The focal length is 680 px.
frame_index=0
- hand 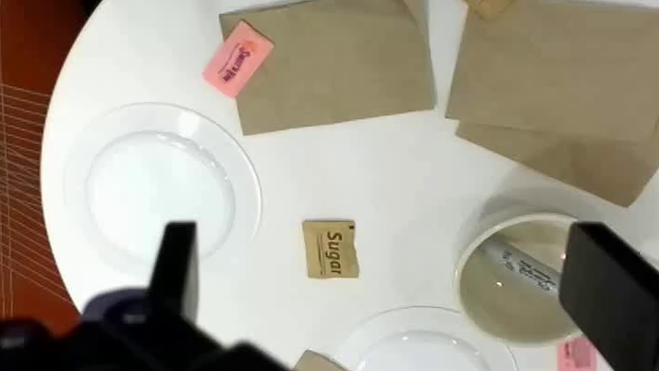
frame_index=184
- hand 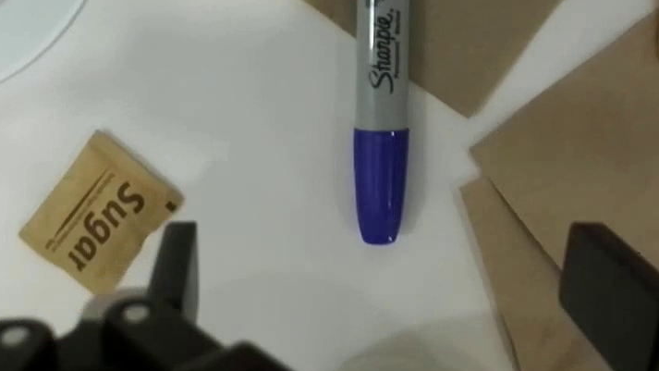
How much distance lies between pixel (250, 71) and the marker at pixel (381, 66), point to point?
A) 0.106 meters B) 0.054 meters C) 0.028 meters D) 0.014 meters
B) 0.054 meters
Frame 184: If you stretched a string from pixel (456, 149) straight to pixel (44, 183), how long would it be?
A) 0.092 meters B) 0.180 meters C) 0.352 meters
B) 0.180 meters
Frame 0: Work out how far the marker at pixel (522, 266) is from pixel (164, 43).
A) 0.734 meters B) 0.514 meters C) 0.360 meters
C) 0.360 meters
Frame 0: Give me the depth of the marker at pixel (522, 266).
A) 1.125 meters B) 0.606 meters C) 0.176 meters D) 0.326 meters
B) 0.606 meters
